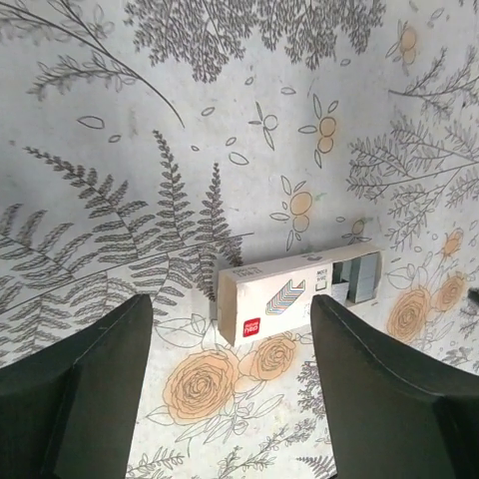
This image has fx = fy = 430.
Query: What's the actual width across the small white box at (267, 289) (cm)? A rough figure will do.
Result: 3
